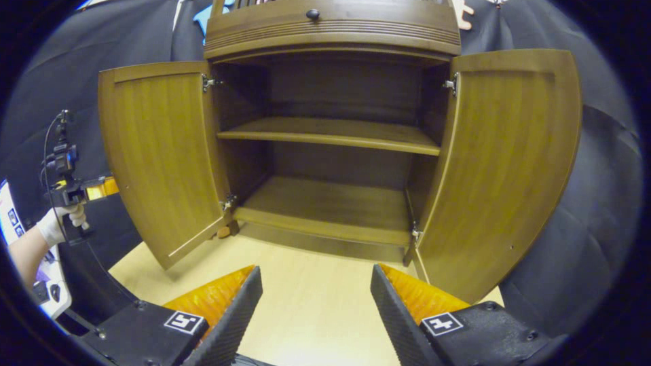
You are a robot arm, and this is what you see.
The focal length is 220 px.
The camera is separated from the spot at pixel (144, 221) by 33.1 cm.
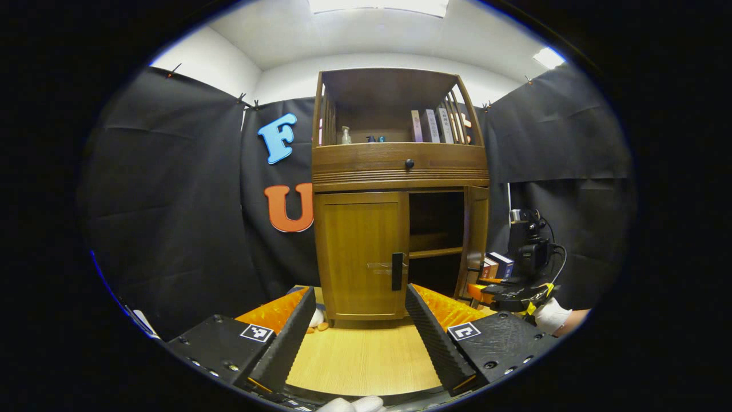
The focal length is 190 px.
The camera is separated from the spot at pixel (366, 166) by 48.9 cm.
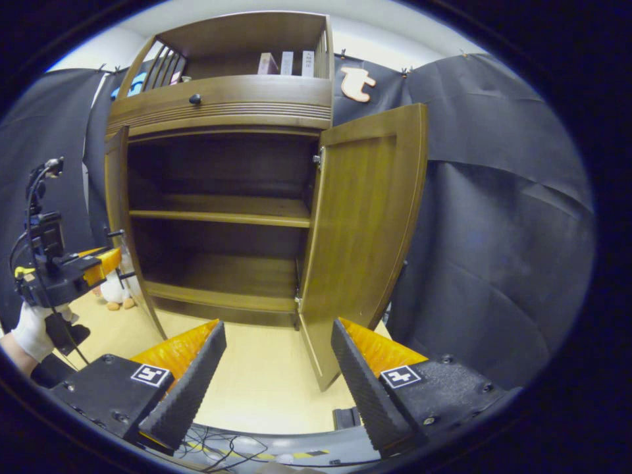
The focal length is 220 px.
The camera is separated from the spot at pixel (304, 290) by 51.5 cm.
